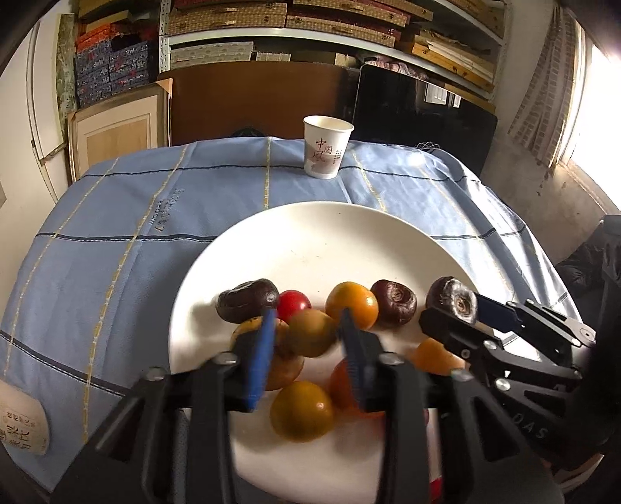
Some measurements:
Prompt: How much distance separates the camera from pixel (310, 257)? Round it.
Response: 23 centimeters

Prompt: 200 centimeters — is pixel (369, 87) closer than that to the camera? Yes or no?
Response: yes

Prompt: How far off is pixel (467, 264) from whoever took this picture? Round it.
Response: 26 centimeters

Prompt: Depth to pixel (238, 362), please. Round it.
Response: 8 centimeters

